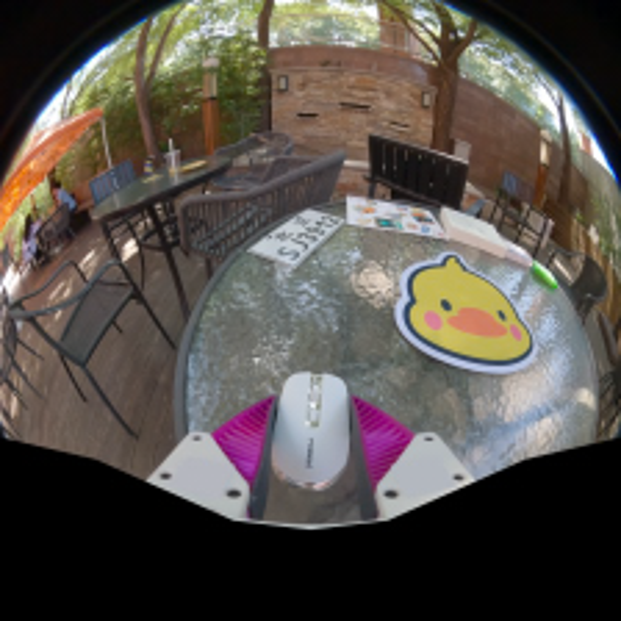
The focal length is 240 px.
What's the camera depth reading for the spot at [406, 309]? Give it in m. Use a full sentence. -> The range from the camera to the spot at [406, 309] is 0.275 meters.
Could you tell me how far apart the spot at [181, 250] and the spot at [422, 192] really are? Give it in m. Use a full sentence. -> In the real scene, the spot at [181, 250] and the spot at [422, 192] are separated by 1.686 meters, point to point.
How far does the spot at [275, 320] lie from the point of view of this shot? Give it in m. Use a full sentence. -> Measured from the camera, the spot at [275, 320] is 0.260 meters away.
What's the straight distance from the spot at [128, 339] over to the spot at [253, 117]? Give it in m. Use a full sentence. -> distance from the spot at [128, 339] to the spot at [253, 117] is roughly 3.292 meters
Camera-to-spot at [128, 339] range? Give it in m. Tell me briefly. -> The spot at [128, 339] sits 1.069 meters from the camera.
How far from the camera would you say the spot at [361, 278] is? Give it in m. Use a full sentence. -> In this image, the depth of the spot at [361, 278] is roughly 0.312 meters.
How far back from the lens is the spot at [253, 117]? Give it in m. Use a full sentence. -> The z-distance from the camera to the spot at [253, 117] is 2.572 meters.
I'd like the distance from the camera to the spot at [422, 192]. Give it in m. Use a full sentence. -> From the viewpoint of this photo, the spot at [422, 192] is 0.873 meters away.
